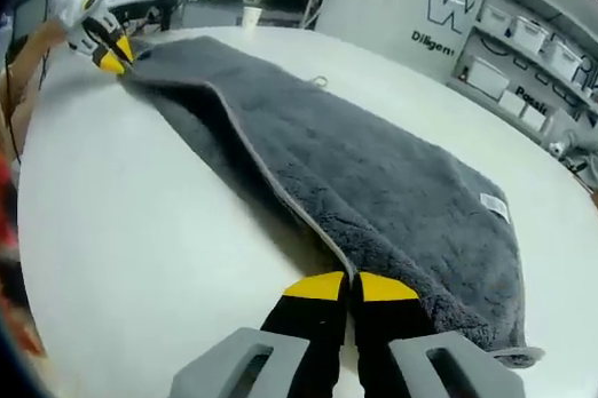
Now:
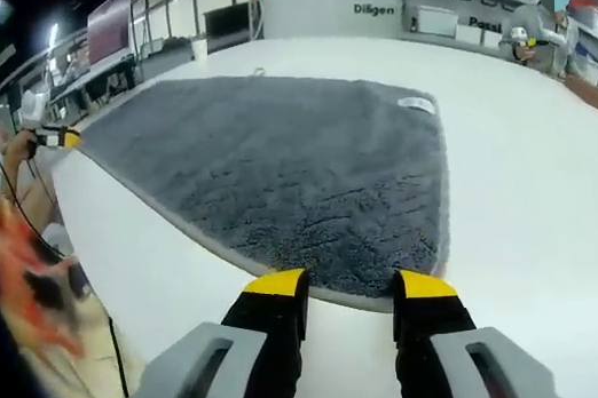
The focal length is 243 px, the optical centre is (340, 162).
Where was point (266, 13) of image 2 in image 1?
[326, 4]
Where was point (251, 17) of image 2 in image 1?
[310, 3]
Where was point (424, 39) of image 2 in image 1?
[469, 93]
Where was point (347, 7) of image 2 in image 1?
[406, 30]
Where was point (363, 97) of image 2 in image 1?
[446, 176]
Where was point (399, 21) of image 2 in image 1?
[453, 65]
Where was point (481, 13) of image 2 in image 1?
[531, 86]
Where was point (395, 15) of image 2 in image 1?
[451, 58]
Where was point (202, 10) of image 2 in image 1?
out of view
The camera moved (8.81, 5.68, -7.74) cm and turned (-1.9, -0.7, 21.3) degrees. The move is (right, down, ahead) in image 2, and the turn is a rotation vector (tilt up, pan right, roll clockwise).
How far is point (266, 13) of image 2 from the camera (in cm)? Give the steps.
Same point in image 1: (326, 4)
Lens distortion: too large to triangulate
Depth by eye ≈ 249.4 cm
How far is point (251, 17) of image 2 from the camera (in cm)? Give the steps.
Same point in image 1: (310, 3)
Lens distortion: too large to triangulate
Depth by eye ≈ 240.4 cm
